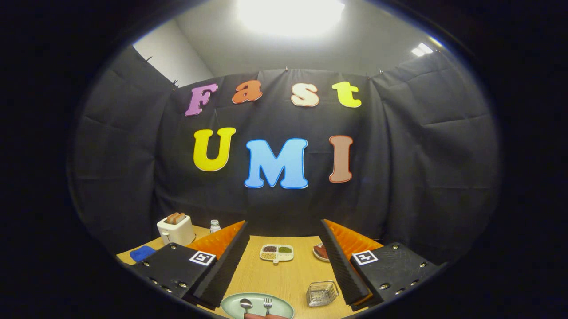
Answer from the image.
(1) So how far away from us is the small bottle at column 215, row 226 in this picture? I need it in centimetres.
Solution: 51.9cm
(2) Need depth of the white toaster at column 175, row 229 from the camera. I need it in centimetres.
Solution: 41.9cm
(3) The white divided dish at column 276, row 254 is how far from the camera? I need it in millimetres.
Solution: 529mm
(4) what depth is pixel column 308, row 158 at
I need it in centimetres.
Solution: 70.3cm
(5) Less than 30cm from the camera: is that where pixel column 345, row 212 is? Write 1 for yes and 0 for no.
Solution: 0
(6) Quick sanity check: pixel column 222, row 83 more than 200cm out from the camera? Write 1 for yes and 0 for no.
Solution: 0
